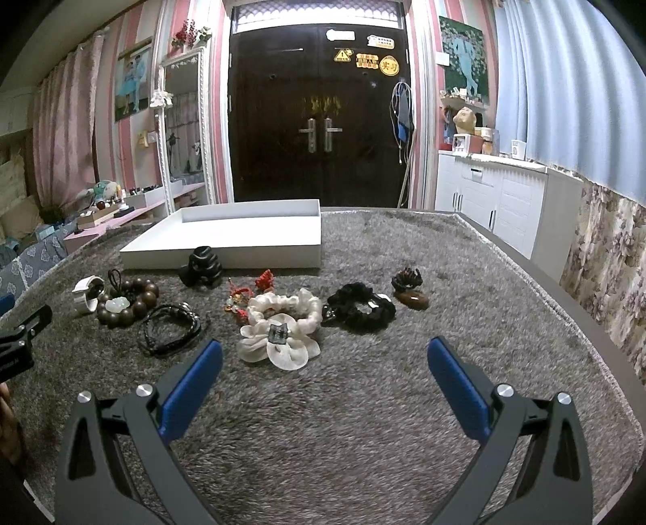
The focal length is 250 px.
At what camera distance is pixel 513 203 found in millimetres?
813

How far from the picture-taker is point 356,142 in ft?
5.73

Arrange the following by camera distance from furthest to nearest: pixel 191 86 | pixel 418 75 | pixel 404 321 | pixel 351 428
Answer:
pixel 418 75 > pixel 191 86 > pixel 404 321 > pixel 351 428

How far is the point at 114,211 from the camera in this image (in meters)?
1.21

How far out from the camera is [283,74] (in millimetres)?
1488

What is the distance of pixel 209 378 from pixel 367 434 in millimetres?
104

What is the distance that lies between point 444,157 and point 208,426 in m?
1.76

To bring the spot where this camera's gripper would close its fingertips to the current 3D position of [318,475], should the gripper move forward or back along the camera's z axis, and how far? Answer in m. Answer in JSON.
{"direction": "back", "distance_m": 0.025}

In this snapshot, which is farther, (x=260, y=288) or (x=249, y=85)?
(x=249, y=85)

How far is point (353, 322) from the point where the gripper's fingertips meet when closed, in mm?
99

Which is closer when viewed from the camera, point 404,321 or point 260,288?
point 404,321

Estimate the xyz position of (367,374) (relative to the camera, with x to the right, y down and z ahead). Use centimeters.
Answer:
(3.3, 8.3, 17.4)

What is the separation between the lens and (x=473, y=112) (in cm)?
127.1

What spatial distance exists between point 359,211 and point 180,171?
1.79 m

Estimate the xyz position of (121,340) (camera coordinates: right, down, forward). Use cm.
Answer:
(-20.9, 7.7, 18.5)

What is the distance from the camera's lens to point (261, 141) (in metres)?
1.74

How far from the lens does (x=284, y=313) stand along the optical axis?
0.22 m

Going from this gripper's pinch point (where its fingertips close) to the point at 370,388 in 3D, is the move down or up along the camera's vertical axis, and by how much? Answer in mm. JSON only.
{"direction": "down", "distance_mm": 53}

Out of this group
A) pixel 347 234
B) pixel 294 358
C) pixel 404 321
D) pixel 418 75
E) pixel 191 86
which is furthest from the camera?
pixel 418 75

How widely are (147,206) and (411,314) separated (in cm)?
177.3

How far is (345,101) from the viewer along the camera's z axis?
62.83 inches

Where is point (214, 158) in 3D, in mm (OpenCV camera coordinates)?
(-787, -773, 1556)

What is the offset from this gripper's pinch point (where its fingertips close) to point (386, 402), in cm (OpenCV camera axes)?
(4.2, 5.9, 2.1)

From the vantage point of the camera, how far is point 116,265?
337mm

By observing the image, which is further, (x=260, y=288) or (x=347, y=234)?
(x=347, y=234)

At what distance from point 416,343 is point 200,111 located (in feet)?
5.99

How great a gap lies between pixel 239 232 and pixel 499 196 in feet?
3.62
